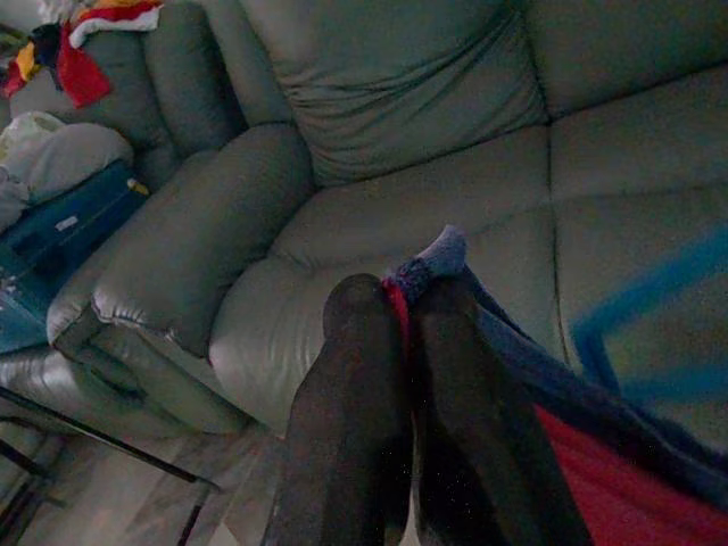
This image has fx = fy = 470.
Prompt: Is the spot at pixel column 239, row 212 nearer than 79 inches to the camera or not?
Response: yes

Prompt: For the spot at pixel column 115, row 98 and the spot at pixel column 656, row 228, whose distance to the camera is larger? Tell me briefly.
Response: It's the spot at pixel column 115, row 98.

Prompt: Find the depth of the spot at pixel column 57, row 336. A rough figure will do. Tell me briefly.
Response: About 33 inches.

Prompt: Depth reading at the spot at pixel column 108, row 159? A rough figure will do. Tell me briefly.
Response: The camera is 41 inches from the spot at pixel column 108, row 159.

